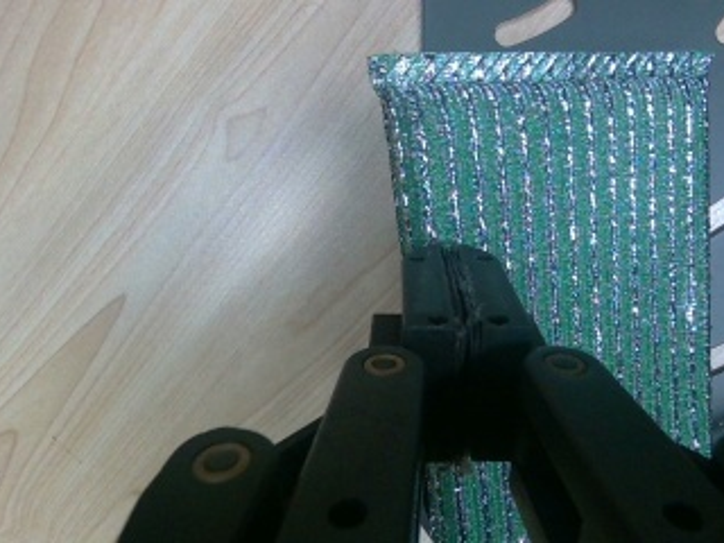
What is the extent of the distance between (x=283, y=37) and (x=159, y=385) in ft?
0.42

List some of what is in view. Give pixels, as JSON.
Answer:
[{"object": "green metallic mesh cloth", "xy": [555, 213]}]

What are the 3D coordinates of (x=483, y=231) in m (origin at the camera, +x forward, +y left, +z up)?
(0.120, -0.030, 0.010)

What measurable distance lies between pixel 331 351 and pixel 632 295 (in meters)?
0.10

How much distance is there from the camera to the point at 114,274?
0.601 ft

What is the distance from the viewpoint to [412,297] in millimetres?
90

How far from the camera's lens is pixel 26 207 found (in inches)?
7.34

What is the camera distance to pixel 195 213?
0.574 feet

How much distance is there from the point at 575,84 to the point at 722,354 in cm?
10.2

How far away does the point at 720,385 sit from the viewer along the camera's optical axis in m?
0.15

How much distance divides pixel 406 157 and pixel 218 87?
8.3 cm

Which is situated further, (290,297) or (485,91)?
(290,297)

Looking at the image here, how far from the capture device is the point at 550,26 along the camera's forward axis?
14.6 centimetres

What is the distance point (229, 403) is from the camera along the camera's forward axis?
181 mm

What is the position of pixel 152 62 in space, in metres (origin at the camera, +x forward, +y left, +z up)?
(0.172, 0.070, 0.071)

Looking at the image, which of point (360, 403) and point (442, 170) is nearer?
point (360, 403)

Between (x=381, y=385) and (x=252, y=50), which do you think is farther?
(x=252, y=50)

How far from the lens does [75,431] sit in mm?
194
